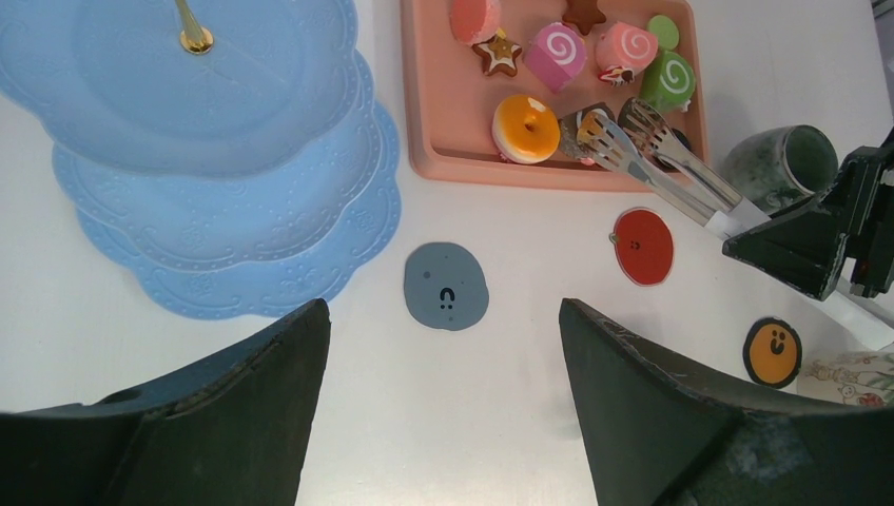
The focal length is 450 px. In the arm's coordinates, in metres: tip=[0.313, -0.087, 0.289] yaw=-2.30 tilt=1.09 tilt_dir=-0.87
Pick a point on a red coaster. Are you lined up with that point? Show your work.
Red coaster: pixel (641, 237)
Where the gripper would land if lowered vertically: (364, 329)
Gap right in the picture ≈ 0.305 m
Gap up in the picture ≈ 0.104 m
Picture right, in the arm's axes = (cos(yaw), sin(yaw)) = (cos(-2.30), sin(-2.30)) = (-0.666, -0.746)
Picture up, in the arm's axes = (-sin(yaw), cos(yaw)) = (0.746, -0.666)
Move = gap right × picture right + gap up × picture up = 0.305 × (-0.666, -0.746) + 0.104 × (0.746, -0.666) = (-0.126, -0.297) m
Goal = tip + move = (0.313, -0.087) + (-0.126, -0.297) = (0.187, -0.384) m
Distance to move = √((-0.126)² + (-0.297)²) = 0.323 m
Lined up (within 0.02 m)? 0.323 ≥ 0.02, so no
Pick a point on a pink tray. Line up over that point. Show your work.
Pink tray: pixel (454, 97)
Where the gripper would land if lowered vertically: (364, 329)
Gap right in the picture ≈ 0.080 m
Gap up in the picture ≈ 0.231 m
Picture right, in the arm's axes = (cos(yaw), sin(yaw)) = (cos(-2.30), sin(-2.30)) = (-0.666, -0.746)
Picture up, in the arm's axes = (-sin(yaw), cos(yaw)) = (0.746, -0.666)
Move = gap right × picture right + gap up × picture up = 0.080 × (-0.666, -0.746) + 0.231 × (0.746, -0.666) = (0.119, -0.214) m
Goal = tip + move = (0.313, -0.087) + (0.119, -0.214) = (0.432, -0.301) m
Distance to move = √(0.119² + (-0.214)²) = 0.245 m
Lined up before the move (within 0.02 m)? 0.245 ≥ 0.02, so no
